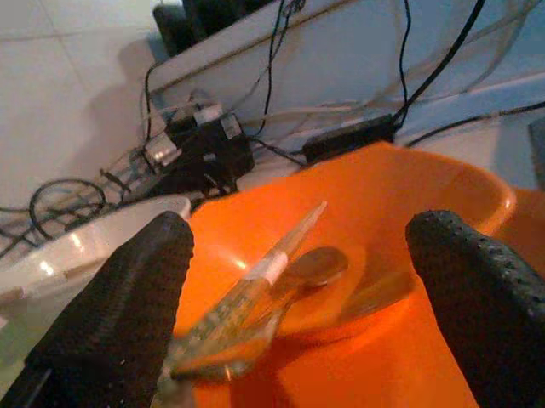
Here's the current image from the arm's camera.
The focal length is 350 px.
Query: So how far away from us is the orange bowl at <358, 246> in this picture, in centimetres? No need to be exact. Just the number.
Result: 24
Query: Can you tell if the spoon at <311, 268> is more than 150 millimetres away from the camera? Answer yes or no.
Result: yes
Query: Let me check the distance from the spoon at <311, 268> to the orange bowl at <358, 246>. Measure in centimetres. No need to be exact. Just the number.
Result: 4
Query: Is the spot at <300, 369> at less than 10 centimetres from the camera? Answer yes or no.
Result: no
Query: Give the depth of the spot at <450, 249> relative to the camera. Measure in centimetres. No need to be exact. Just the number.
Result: 8
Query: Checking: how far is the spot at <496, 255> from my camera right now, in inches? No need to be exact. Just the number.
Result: 3
